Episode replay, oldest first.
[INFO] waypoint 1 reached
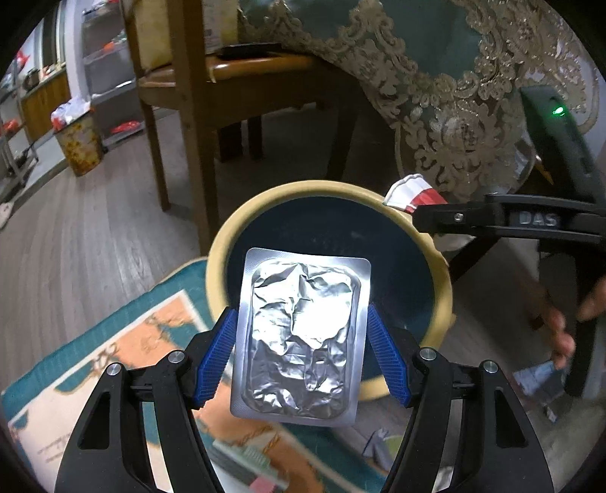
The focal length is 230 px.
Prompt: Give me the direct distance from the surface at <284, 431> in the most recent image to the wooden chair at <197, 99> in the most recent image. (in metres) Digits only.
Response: 0.344

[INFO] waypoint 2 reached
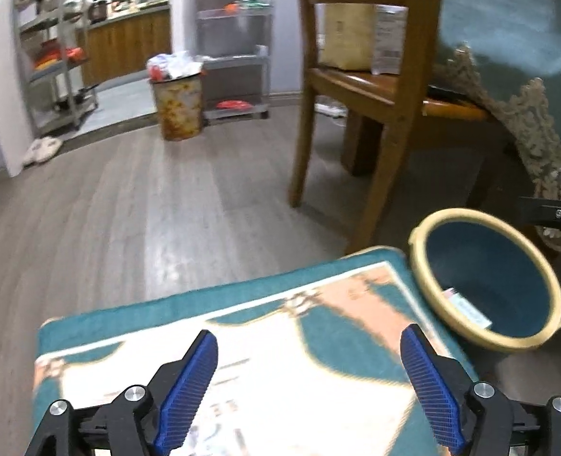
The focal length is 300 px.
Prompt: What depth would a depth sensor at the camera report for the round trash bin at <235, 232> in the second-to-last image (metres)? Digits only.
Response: 0.242

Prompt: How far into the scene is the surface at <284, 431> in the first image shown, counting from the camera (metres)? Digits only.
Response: 0.153

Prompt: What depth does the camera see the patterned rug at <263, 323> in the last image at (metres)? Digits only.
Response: 0.311

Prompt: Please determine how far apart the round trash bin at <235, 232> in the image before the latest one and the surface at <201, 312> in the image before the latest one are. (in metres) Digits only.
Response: 0.092

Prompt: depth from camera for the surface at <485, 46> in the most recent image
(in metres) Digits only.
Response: 0.348

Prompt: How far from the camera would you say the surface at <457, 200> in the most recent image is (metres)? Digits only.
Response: 0.924

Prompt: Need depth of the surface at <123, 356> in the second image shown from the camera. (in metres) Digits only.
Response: 0.272

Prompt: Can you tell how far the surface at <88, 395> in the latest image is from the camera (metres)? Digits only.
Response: 0.231

